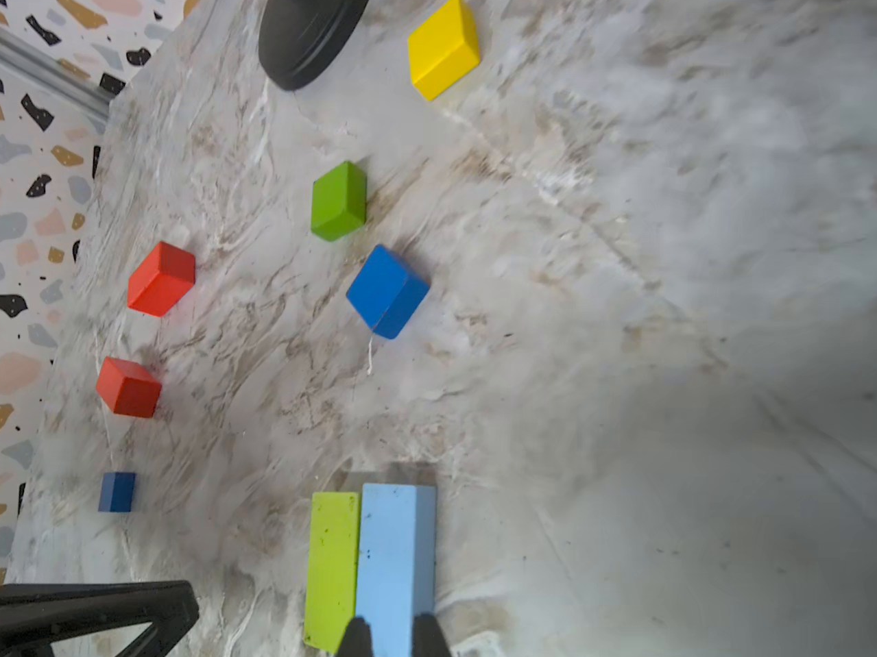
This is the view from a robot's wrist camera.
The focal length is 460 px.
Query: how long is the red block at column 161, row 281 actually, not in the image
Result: 2.6 inches
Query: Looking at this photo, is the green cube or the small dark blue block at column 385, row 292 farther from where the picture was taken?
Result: the green cube
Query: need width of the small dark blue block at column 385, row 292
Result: 1.3 inches
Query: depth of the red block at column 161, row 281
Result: 14.5 inches
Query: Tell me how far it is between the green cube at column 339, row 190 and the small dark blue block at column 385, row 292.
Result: 2.9 inches
